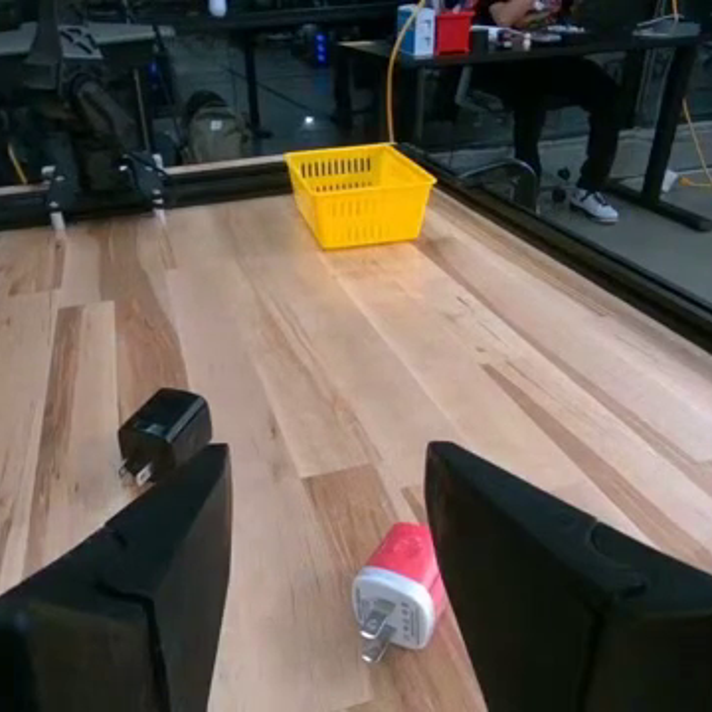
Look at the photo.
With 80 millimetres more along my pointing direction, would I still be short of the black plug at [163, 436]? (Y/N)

Y

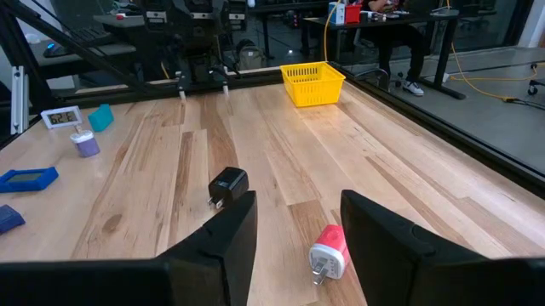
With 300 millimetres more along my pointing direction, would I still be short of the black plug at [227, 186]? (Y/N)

N

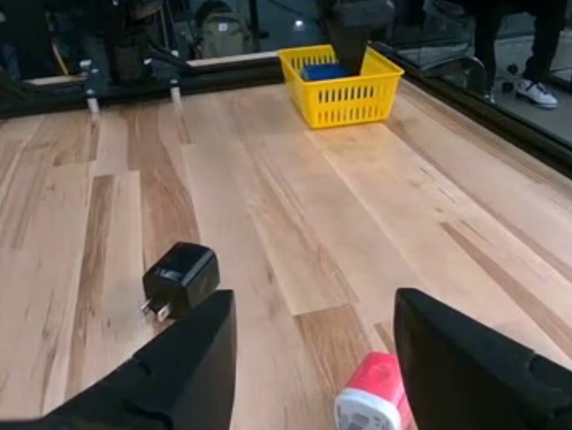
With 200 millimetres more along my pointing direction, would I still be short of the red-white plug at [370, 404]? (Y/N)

N

